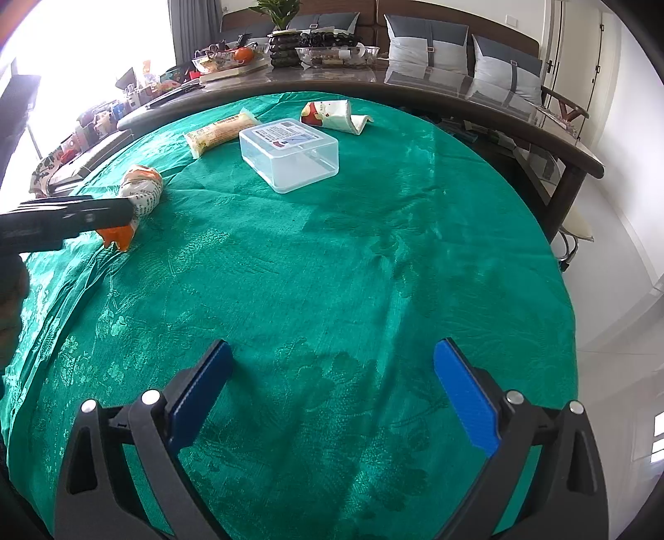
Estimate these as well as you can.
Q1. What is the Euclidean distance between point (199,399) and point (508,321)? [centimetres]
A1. around 15.5 cm

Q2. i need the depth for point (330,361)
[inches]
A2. around 4.3 in

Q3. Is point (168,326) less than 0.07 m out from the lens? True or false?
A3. false

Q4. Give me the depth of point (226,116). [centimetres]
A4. around 34.0 cm

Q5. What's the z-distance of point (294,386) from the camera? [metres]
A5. around 0.102 m

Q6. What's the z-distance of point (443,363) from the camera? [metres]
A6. around 0.096 m

